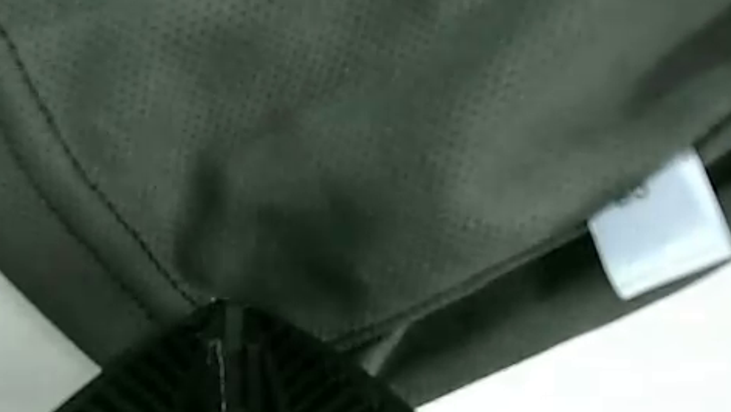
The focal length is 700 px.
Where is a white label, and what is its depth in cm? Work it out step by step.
Pixel: (660, 225)
Opposite edges: (641, 185), (679, 279)
Span in the image = √((679 - 641)² + (279 - 185)²) = 101 px
True span ≈ 1.7 cm
Distance from the camera = focal length · true span / span in the image = 700 · 1.7 / 101 = 11.8 cm
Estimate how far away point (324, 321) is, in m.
0.12
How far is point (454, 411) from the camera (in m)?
0.13
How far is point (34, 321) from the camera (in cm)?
12.2
